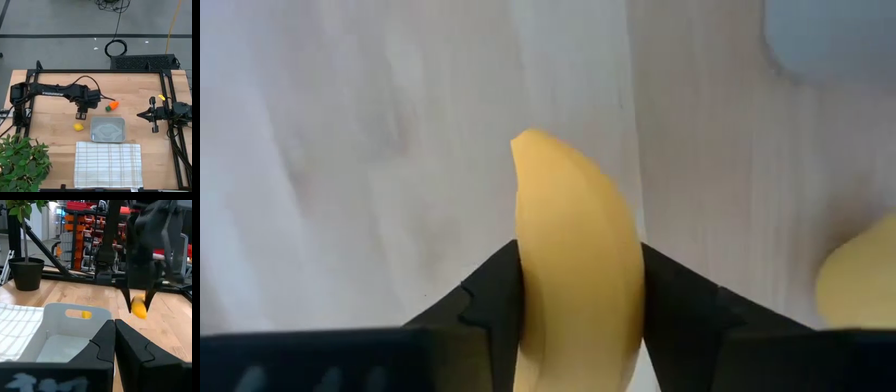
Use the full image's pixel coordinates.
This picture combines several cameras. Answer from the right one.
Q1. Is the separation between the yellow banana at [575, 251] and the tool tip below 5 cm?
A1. Yep.

